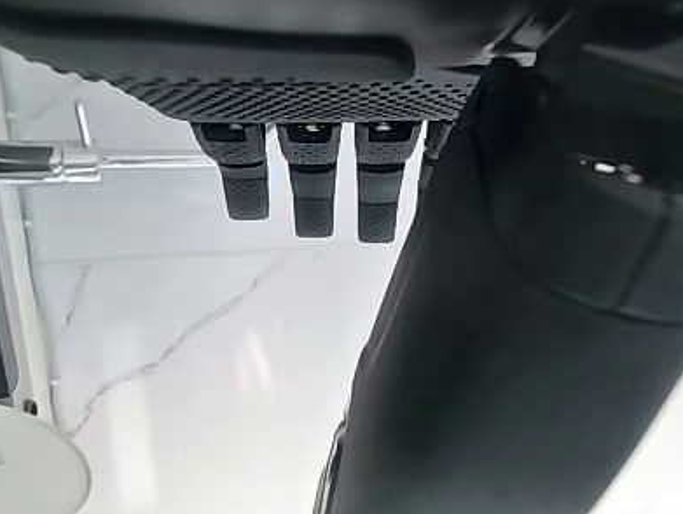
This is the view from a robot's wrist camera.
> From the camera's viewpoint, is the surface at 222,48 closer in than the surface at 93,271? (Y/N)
Y.
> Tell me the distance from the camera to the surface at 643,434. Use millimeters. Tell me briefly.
Approximately 67 mm.
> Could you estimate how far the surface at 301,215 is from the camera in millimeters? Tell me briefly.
Around 191 mm.
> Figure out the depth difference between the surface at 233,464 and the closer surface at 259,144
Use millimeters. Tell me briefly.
by 676 mm
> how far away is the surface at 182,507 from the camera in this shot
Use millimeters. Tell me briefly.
Roughly 822 mm from the viewpoint.
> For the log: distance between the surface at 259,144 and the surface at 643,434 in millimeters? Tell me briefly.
About 121 mm, straight-line.
